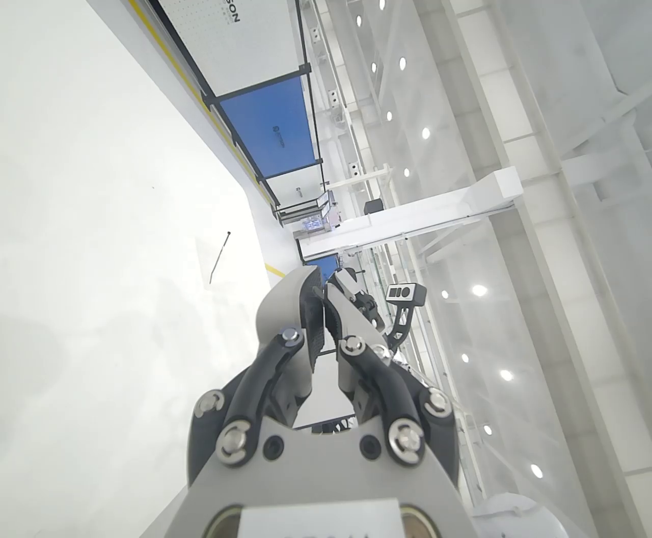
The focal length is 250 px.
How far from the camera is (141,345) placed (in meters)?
0.24

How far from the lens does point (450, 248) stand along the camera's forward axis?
13.027ft

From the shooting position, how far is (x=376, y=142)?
196.81 inches

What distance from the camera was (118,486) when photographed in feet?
0.57

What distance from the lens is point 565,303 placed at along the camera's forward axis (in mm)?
2209

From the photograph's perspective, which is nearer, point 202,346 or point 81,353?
point 81,353

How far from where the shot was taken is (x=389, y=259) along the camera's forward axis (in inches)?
205.31

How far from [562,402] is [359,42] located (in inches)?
275.66

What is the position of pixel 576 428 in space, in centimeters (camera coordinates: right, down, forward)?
(283.5, 160.7, 242.9)

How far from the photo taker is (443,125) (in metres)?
3.36

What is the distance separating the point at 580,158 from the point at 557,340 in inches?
74.37

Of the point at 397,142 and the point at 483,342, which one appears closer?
the point at 483,342

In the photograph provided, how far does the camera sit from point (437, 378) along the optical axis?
484.8 centimetres

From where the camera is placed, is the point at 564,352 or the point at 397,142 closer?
the point at 564,352

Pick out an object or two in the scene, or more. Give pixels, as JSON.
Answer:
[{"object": "loose tie", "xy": [219, 256]}]

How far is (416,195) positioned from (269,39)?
3.56 m

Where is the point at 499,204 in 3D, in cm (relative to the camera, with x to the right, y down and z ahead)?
(196.4, -88.6, 253.6)

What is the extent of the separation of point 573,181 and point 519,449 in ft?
11.93
